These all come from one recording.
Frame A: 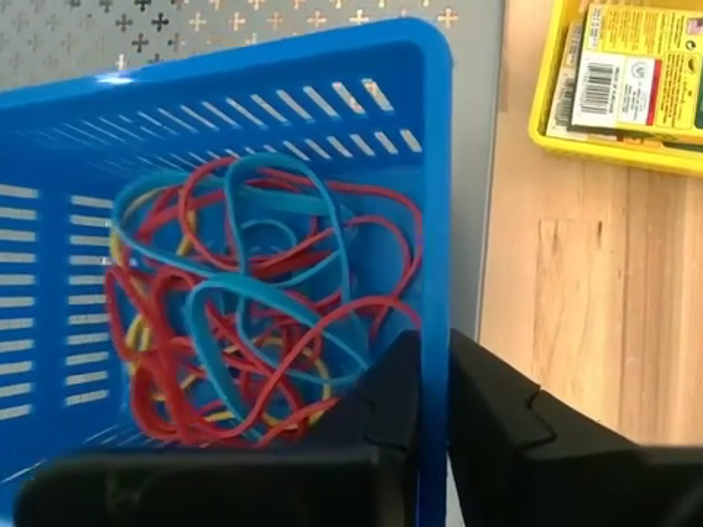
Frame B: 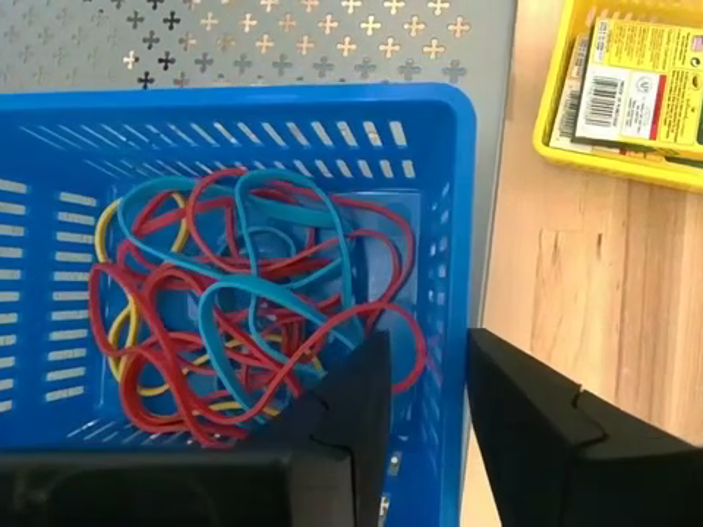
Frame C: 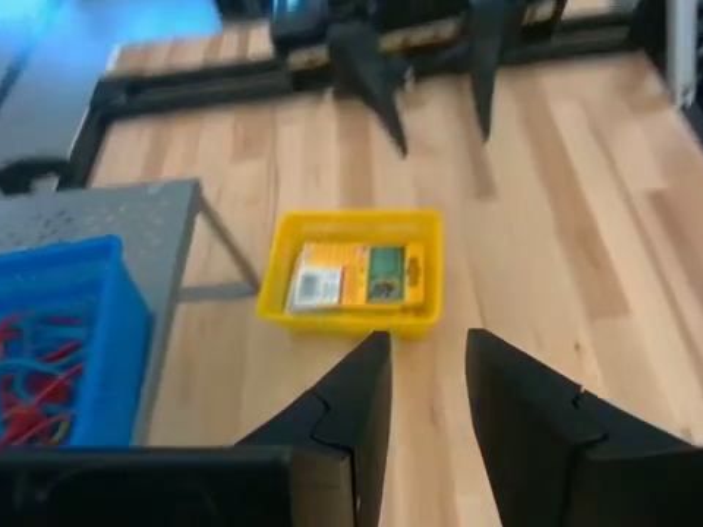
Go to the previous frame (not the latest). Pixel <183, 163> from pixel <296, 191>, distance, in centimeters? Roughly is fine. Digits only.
4
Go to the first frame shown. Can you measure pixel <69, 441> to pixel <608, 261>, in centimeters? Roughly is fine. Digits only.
29
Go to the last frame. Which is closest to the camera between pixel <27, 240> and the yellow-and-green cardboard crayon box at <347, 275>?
pixel <27, 240>
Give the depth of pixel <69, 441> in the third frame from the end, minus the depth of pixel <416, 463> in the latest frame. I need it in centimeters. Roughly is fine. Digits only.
-18
